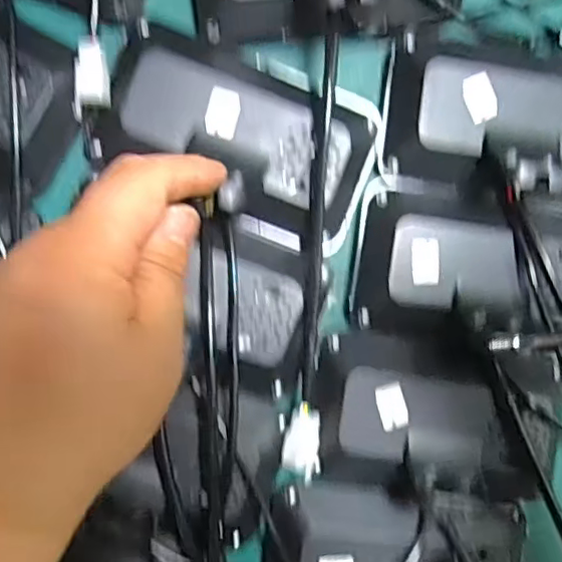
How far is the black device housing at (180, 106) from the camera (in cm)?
34.8
